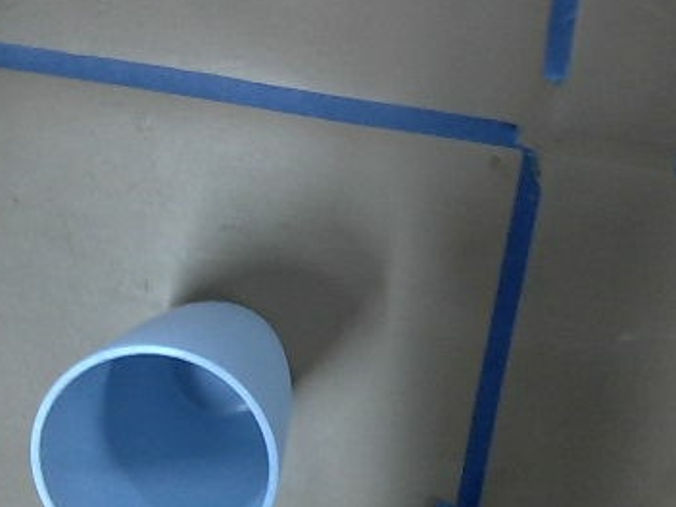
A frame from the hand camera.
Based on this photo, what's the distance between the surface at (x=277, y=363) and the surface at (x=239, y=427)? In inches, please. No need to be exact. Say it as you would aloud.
two inches
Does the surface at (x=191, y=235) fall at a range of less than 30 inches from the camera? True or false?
true
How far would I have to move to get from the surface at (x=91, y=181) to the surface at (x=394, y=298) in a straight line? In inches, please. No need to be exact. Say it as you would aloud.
five inches
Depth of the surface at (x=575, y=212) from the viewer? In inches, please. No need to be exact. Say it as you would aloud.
fourteen inches
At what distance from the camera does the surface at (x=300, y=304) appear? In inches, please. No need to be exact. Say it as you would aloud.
fifteen inches
